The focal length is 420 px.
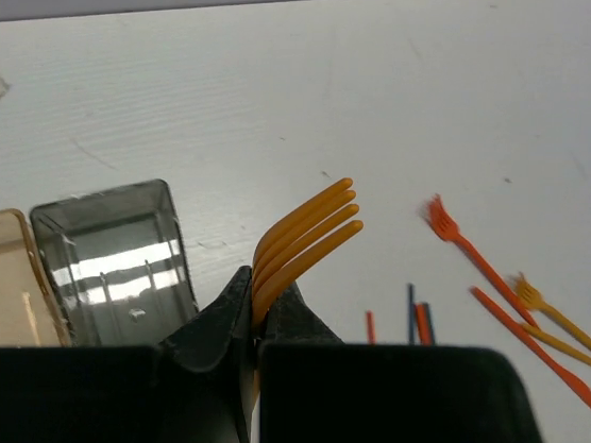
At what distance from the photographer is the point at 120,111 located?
32.3 centimetres

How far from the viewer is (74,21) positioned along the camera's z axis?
0.32 metres

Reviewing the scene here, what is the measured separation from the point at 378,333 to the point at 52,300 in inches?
10.11

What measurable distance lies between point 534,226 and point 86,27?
0.46 meters

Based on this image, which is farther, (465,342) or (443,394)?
(465,342)

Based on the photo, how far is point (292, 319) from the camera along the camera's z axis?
94 mm

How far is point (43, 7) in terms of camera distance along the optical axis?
309 mm

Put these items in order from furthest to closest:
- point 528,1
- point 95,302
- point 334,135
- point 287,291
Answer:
1. point 528,1
2. point 334,135
3. point 95,302
4. point 287,291

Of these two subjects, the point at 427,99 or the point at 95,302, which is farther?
the point at 427,99

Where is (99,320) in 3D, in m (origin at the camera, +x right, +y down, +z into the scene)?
(-0.139, 0.070, 0.289)

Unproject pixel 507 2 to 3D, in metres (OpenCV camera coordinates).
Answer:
(0.243, -0.251, 0.488)

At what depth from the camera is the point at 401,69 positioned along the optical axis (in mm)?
420

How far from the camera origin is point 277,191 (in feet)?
1.16

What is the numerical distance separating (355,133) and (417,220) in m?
0.10

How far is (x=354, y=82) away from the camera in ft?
1.31

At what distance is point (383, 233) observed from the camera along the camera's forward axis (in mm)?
379

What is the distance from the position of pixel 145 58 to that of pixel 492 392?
0.36 metres

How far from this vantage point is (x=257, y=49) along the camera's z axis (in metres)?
0.37

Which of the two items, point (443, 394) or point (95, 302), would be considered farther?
point (95, 302)

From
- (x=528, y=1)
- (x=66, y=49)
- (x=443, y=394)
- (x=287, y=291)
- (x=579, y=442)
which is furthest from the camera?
(x=528, y=1)

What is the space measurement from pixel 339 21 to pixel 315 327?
1.261 feet

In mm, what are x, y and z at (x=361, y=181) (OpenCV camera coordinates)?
(60, -36, 382)

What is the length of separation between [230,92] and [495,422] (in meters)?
0.35
